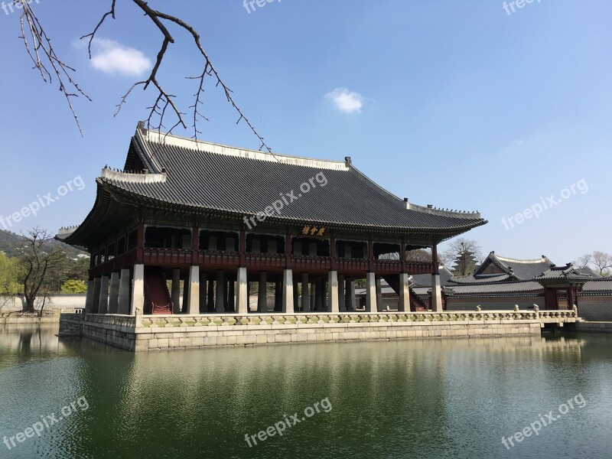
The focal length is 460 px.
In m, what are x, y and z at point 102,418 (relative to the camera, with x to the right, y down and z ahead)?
(-4.89, 4.56, 11.13)

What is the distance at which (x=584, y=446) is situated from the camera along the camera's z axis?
948cm

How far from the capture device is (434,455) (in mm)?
8844

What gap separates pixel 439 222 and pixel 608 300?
18.1 metres

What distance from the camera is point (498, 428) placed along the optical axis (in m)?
10.6

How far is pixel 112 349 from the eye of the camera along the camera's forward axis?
25984 millimetres

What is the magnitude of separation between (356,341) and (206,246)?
548 inches

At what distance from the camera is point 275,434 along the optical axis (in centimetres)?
1004

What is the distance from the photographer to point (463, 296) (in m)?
56.4

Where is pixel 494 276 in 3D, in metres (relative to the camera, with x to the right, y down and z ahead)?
(24.14, 6.02, 59.22)

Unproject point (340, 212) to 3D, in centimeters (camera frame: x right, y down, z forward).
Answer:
(278, -137, 3691)

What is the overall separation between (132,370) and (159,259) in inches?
472

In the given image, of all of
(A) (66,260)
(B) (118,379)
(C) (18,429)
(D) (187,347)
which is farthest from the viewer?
(A) (66,260)

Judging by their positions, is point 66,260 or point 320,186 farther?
point 66,260

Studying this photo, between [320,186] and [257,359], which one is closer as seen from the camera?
[257,359]

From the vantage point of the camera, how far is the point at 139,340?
938 inches

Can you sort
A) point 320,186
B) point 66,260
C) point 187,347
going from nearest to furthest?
point 187,347, point 320,186, point 66,260

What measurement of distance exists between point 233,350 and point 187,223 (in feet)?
31.9

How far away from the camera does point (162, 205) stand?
28.0m

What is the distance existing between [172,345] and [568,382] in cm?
1840

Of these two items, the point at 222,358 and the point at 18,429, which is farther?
the point at 222,358

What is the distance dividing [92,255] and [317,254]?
22.9m

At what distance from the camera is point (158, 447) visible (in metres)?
9.05
